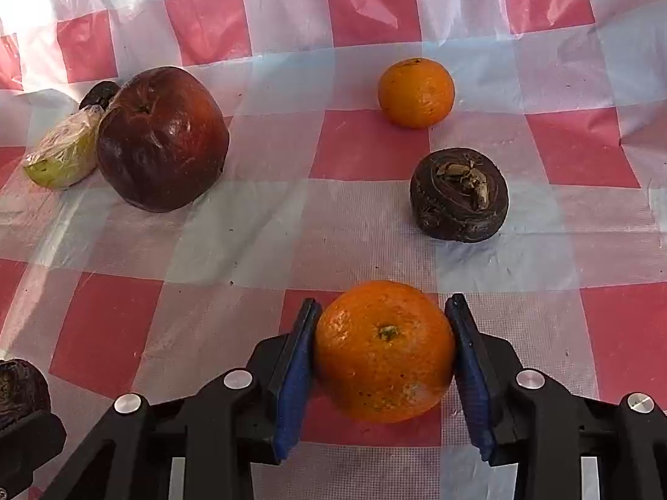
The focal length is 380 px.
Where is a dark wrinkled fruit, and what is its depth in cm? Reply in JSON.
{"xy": [459, 194], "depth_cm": 13.8}
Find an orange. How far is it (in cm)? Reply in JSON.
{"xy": [385, 342], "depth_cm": 9.1}
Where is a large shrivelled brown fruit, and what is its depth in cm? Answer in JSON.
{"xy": [161, 149], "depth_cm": 13.3}
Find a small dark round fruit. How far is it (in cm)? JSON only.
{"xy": [100, 94], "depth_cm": 19.7}
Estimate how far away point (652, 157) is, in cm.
16.3
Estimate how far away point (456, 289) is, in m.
0.136
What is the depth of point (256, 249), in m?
0.149
